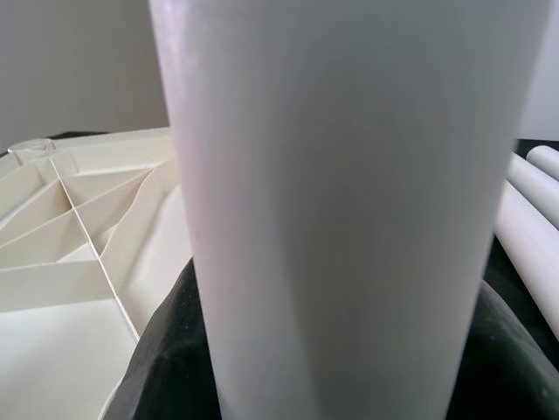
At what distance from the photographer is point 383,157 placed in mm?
48

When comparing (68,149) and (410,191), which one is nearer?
(410,191)

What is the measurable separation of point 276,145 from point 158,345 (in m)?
0.038

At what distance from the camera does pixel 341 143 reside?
4.8cm

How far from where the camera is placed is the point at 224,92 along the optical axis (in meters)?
0.049

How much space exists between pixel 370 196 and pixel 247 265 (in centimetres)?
2.2

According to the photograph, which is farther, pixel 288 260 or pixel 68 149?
pixel 68 149

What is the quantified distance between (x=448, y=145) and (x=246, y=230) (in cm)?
3.1

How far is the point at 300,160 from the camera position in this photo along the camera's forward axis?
49mm

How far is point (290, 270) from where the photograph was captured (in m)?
0.055

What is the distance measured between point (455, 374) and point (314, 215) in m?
0.040

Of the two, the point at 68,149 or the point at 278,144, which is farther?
the point at 68,149

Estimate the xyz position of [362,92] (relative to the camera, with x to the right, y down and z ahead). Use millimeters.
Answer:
(11, -15, 46)

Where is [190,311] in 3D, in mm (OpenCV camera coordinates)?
(-16, 19, 63)

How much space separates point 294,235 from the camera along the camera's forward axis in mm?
53

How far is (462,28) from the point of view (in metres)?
0.043

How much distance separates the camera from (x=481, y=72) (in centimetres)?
4.5

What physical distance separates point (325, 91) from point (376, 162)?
0.039 ft

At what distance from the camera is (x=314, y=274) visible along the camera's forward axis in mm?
55

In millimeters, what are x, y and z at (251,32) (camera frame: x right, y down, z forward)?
(-4, -22, 45)
